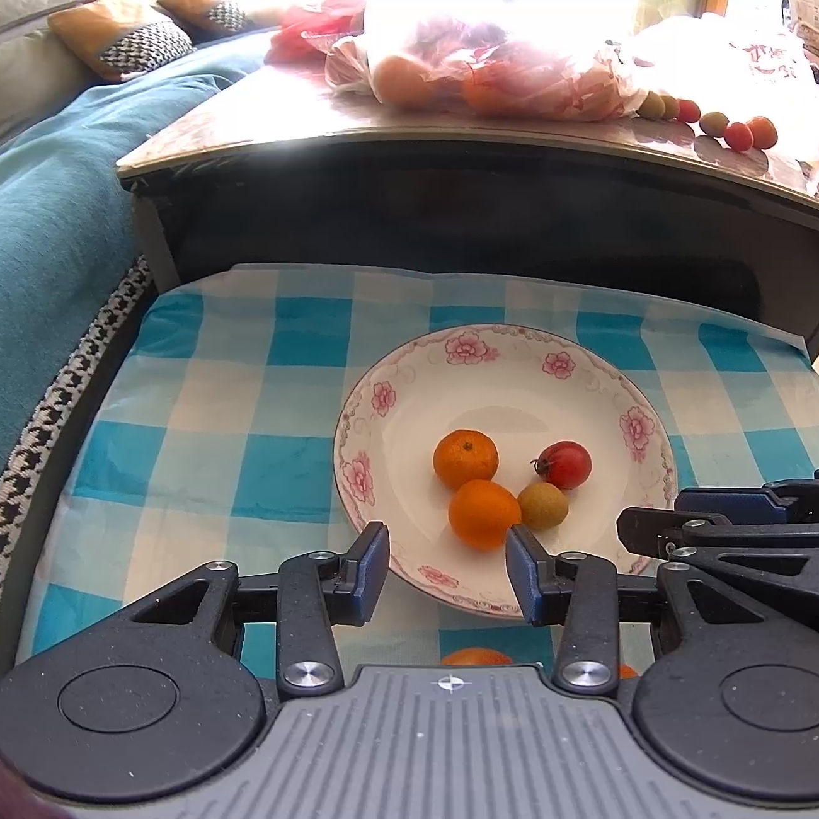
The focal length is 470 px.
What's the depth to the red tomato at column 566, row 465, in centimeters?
24.3 cm
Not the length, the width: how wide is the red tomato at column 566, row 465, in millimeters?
29 mm
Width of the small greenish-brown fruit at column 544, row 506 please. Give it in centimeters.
2.5 cm
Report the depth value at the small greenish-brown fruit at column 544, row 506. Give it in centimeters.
23.2 cm
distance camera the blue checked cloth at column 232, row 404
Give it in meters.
0.283 m
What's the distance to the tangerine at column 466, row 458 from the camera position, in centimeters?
24.0 cm
